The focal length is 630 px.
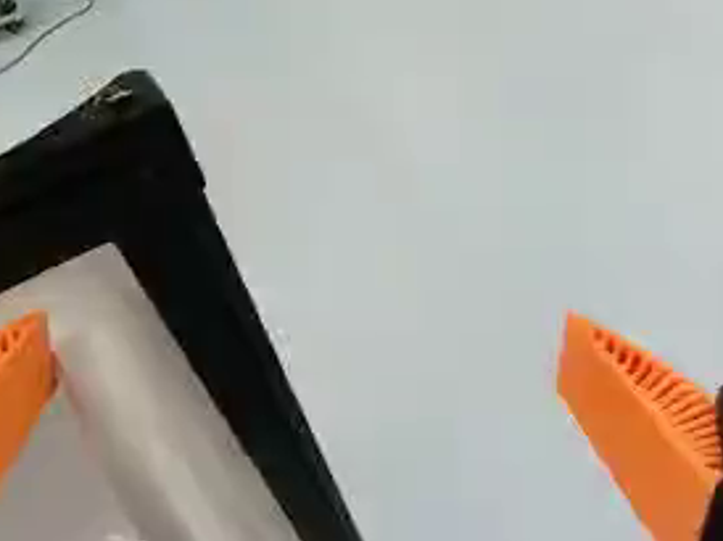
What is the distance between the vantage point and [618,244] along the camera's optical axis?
3.906ft

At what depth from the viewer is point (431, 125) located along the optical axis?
1.56 metres

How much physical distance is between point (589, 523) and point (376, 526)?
27.7 cm

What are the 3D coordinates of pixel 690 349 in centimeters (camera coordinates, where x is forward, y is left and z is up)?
(101.8, -49.8, -11.5)

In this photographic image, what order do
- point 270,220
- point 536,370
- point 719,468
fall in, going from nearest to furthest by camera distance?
point 719,468, point 536,370, point 270,220

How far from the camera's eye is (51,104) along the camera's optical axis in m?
2.07

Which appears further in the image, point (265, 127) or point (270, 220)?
point (265, 127)

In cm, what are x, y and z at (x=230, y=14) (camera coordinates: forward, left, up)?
(230.6, 50.5, 98.9)

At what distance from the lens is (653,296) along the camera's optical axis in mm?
1097

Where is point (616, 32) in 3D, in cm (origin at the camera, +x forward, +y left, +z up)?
(168.7, -68.9, 64.6)

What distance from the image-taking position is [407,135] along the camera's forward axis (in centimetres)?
154.4

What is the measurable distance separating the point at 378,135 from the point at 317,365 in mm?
679

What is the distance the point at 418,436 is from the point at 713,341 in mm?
475

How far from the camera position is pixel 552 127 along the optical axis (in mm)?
1458

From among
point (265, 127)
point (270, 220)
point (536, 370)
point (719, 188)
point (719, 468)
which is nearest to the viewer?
point (719, 468)

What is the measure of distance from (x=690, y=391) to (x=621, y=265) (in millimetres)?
1073

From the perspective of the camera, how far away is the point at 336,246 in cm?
132.6

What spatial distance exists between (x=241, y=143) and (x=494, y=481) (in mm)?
1094

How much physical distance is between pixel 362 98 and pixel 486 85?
0.33 metres

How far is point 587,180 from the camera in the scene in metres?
1.32

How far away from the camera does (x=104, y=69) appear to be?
2.18 metres

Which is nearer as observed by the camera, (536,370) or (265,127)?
(536,370)
